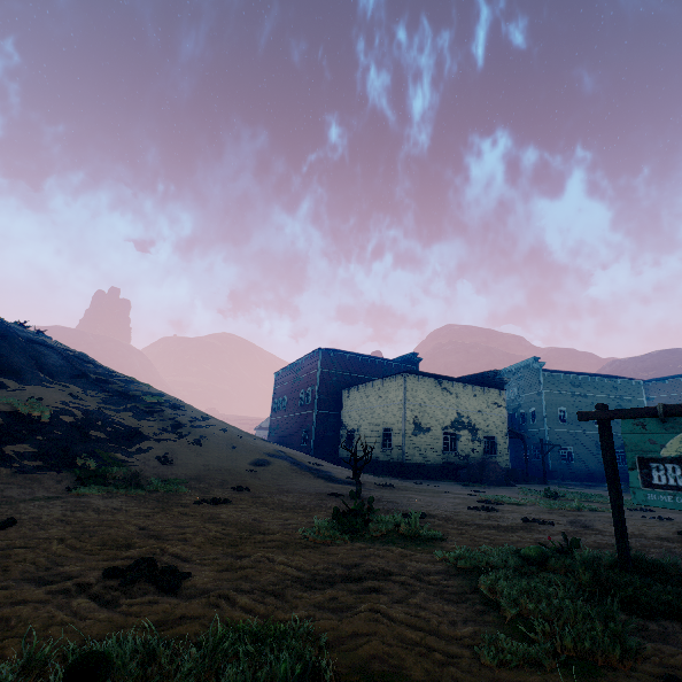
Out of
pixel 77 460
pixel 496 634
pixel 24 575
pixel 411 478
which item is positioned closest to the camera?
pixel 496 634

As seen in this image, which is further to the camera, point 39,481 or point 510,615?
point 39,481

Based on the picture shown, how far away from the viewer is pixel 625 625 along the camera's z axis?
2.87 metres

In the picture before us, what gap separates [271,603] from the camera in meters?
3.33

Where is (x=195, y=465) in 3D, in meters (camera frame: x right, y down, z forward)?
(-5.57, 4.84, 14.29)

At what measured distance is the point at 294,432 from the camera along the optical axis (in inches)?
1533

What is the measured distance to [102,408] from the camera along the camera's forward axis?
16.6 metres

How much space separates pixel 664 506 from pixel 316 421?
31.2 metres

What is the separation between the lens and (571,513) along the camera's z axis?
1084 centimetres

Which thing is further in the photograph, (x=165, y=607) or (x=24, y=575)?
(x=24, y=575)

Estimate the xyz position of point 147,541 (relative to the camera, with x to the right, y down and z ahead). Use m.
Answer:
(-2.66, 2.78, 5.14)

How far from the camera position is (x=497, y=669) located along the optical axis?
249 cm

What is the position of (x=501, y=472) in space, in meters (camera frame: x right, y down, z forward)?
(10.29, 8.49, 23.37)

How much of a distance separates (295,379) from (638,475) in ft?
125

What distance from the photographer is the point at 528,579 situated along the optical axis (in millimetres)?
4356

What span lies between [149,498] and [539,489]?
21.5 metres

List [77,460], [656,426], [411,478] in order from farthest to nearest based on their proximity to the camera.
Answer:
[411,478] → [77,460] → [656,426]

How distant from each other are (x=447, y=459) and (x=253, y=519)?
21.6 meters

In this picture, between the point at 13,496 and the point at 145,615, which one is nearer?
the point at 145,615

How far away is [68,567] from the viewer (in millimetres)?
3926

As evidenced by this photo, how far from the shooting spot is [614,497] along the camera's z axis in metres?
5.19

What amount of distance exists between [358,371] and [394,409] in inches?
456

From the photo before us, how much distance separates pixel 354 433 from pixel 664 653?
1147 inches
